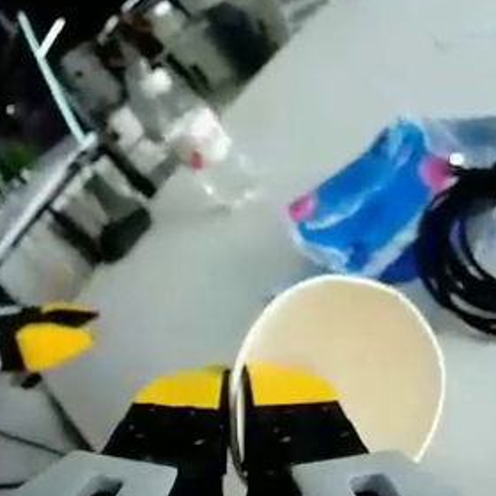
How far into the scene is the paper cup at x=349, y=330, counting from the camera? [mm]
About 117 mm.

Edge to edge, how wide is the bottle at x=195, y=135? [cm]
The bottle at x=195, y=135: about 5.8 cm.

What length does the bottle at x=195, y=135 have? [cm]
I'd say 17.7 cm.

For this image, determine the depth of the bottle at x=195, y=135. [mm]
Maybe 383 mm.

